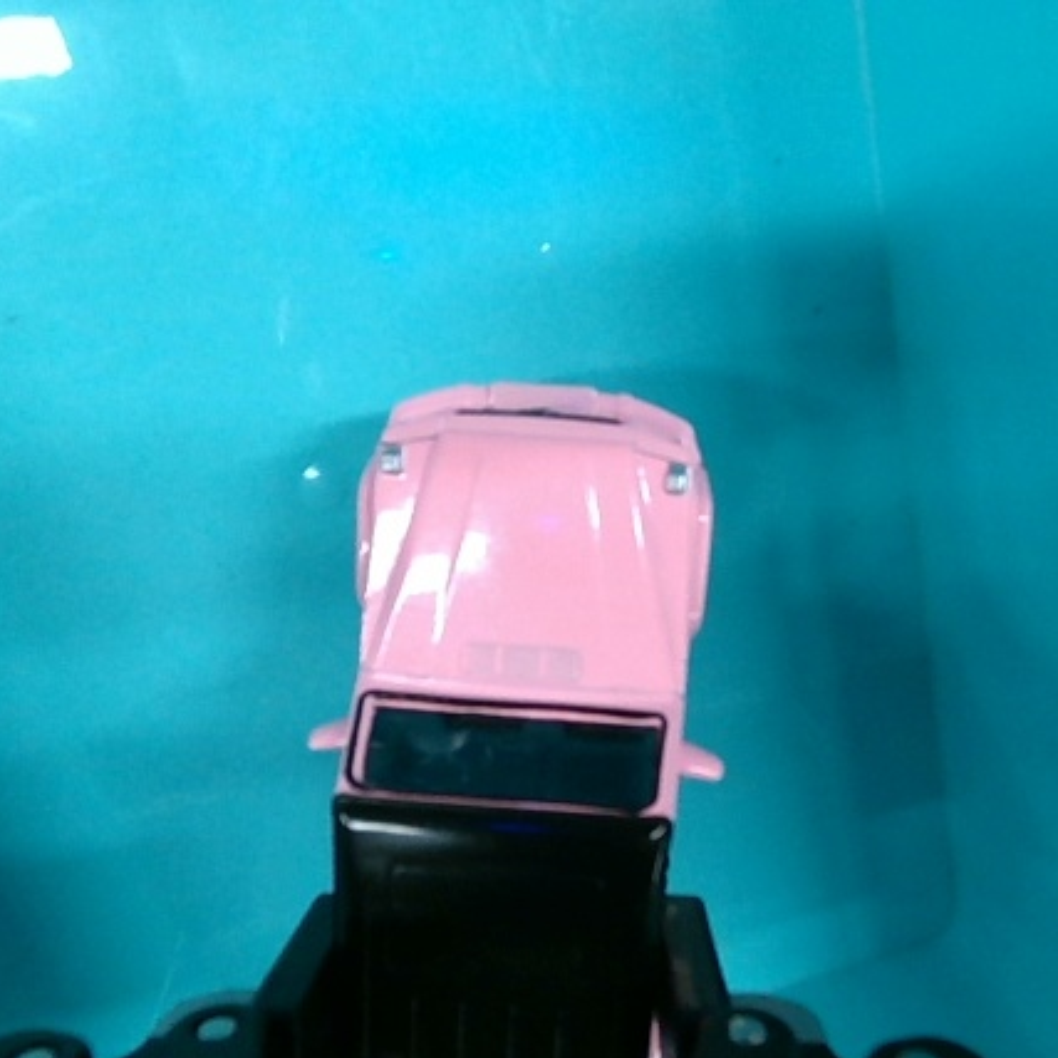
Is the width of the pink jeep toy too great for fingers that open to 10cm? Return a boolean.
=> false
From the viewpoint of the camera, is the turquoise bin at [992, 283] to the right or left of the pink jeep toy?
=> right
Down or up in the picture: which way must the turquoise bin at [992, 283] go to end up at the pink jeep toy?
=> down
